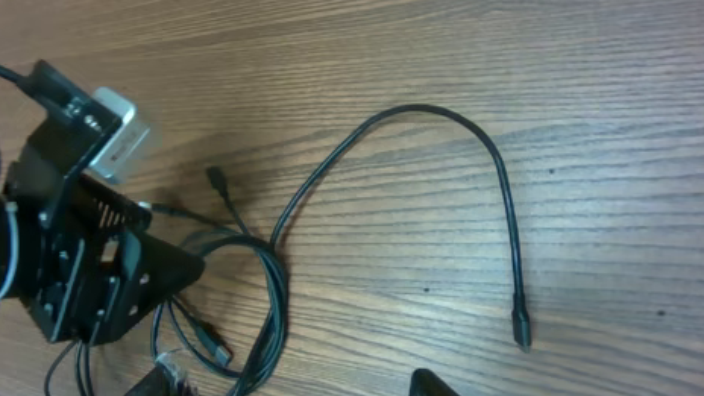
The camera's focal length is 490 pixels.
how about the surface at <370, 105>, is it farther than 70 centimetres from the camera Answer: no
What's the distance from my viewpoint to the surface at <700, 110>? Answer: approx. 30.4 centimetres
Guess how far the surface at <430, 15> is from the lens. Answer: approx. 37.0 centimetres
What's the distance to the surface at <425, 225> from the camera position? Answer: approx. 34.9 centimetres
Judge whether the surface at <468, 234> lies more than 20 centimetres away from the camera. Answer: yes
